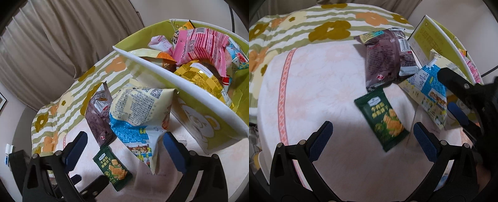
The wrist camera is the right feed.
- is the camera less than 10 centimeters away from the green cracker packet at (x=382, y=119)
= no
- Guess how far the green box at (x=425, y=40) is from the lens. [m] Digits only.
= 0.207
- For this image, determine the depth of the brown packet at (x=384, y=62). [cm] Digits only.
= 15.7
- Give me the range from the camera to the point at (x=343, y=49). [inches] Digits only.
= 7.4
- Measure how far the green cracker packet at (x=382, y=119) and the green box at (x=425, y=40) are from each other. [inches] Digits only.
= 9.3
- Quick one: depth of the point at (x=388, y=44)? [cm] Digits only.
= 14.4
